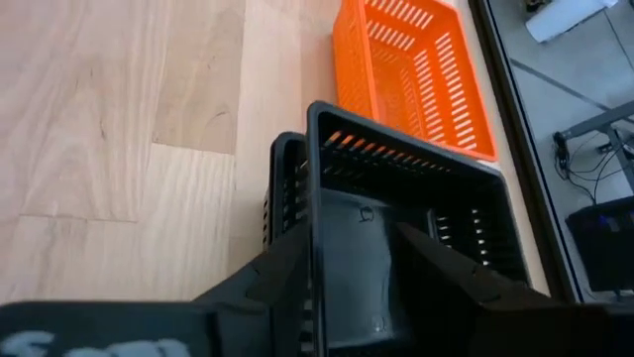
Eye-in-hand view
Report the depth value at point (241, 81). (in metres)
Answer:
0.219
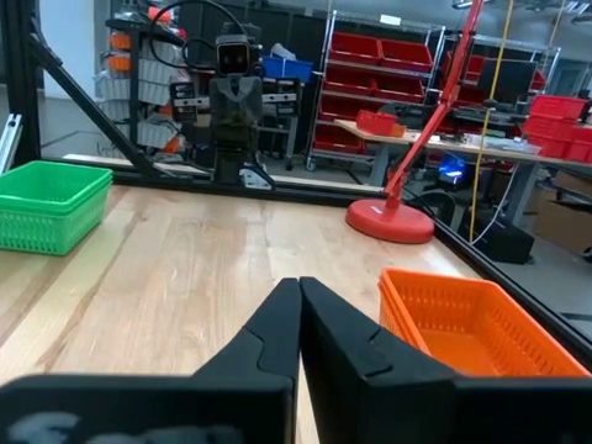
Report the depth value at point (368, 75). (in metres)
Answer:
3.908
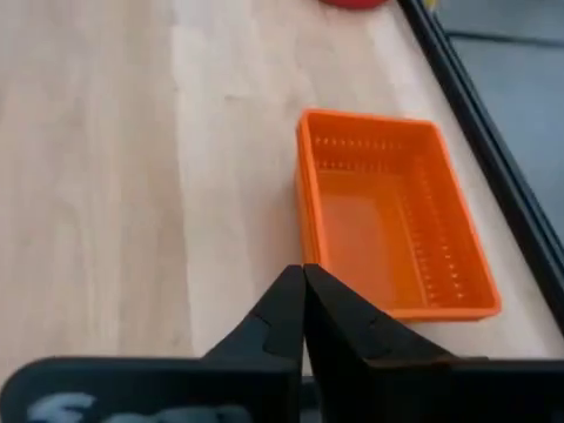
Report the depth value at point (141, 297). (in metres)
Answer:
0.248
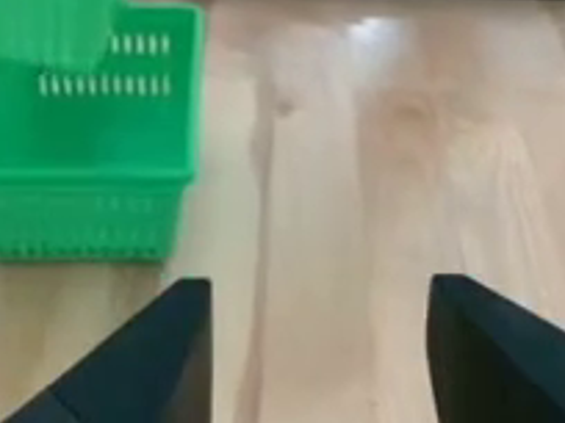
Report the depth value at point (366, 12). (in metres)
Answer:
0.616
